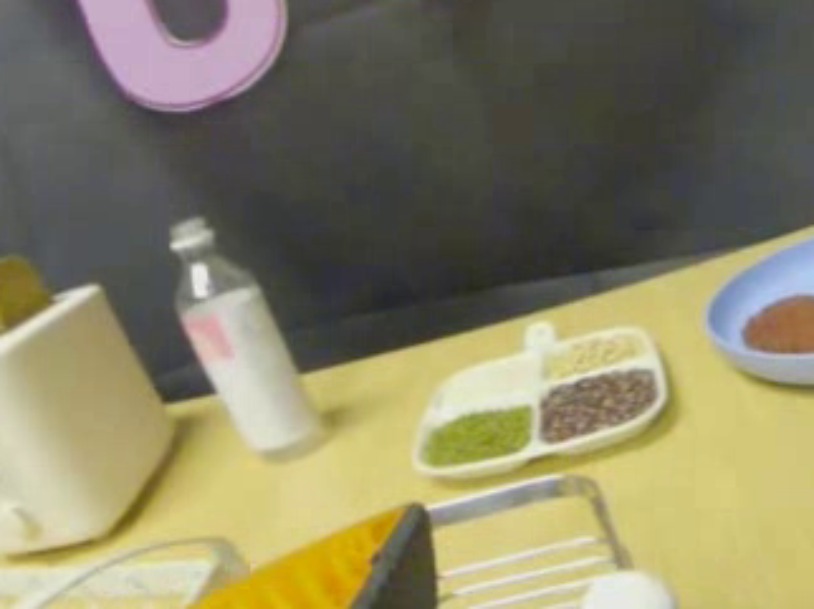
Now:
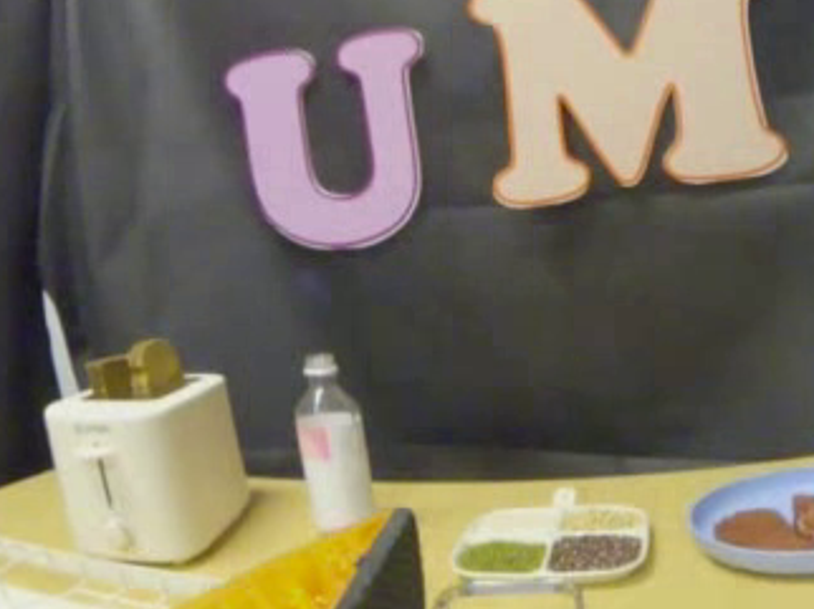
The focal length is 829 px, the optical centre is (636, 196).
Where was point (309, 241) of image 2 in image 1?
[177, 105]
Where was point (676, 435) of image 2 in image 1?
[656, 230]
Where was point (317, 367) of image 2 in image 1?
[186, 237]
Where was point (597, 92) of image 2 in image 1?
out of view
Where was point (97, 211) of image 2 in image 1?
out of view
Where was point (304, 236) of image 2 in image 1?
[170, 100]
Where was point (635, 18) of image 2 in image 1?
out of view
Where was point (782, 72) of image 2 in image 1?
out of view
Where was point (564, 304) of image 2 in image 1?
[486, 105]
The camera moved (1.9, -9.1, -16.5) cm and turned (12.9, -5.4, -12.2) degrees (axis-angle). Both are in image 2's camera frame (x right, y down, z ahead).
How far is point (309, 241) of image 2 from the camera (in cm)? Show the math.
Match in image 1: (177, 105)
Lens distortion: too large to triangulate
Depth ≈ 101.0 cm
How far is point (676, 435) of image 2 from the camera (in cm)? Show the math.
Match in image 1: (656, 230)
Lens distortion: too large to triangulate
Depth ≈ 98.3 cm
